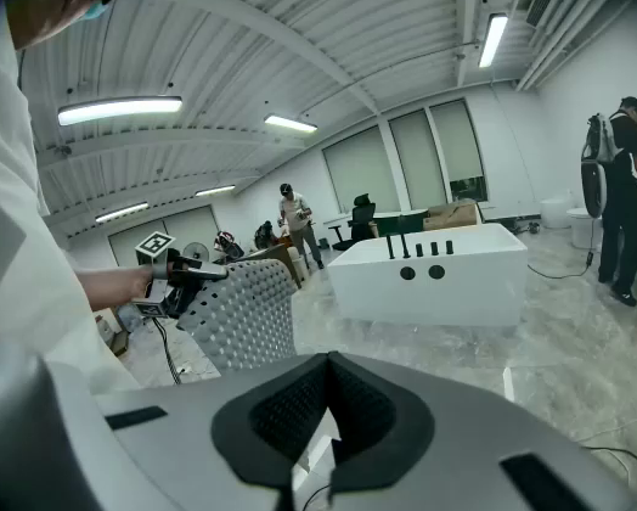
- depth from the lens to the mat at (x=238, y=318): 32 cm
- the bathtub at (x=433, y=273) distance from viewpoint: 111 cm
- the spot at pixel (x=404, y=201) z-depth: 381 cm
